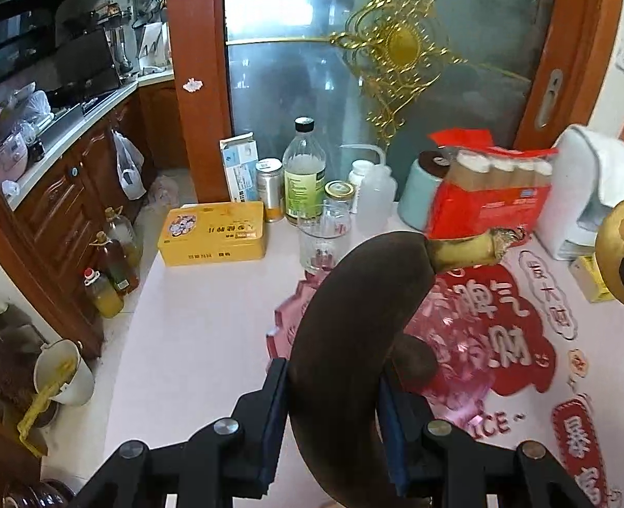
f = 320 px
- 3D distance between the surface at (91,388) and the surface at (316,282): 120.8 centimetres
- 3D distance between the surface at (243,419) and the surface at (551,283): 66.4 centimetres
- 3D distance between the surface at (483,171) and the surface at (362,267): 41.9 centimetres
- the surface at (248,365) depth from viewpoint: 39.8 centimetres
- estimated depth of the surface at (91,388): 100.5 centimetres
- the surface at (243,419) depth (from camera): 8.0 centimetres
